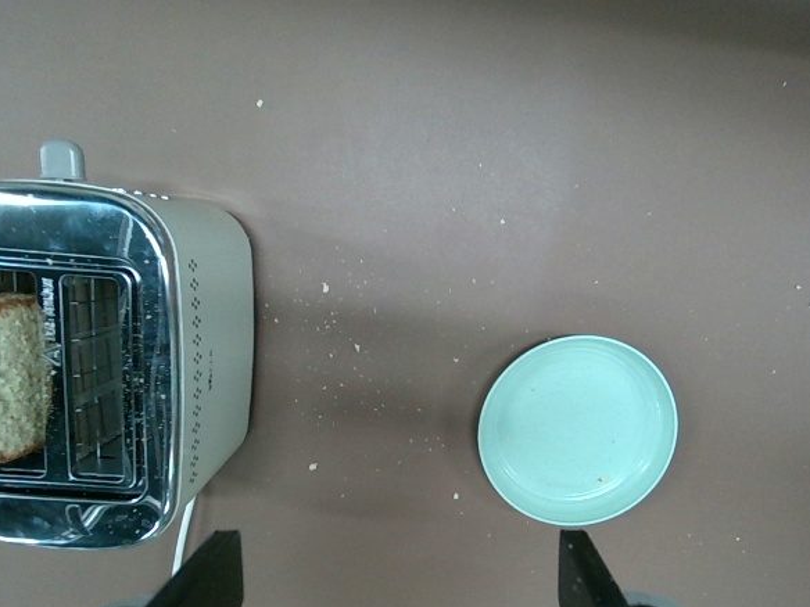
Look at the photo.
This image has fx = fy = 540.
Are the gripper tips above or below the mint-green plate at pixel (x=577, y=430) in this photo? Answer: below
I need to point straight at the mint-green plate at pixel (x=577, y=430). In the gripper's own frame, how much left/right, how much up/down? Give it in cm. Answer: right by 15.4cm and down by 6.5cm
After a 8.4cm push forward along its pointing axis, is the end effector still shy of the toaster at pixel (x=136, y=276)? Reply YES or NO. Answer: YES
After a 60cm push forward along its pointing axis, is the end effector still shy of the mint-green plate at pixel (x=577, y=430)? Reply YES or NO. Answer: NO
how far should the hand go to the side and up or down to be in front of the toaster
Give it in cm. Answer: left by 17.7cm and up by 8.6cm
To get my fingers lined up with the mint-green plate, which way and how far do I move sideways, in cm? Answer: right by 15.4cm
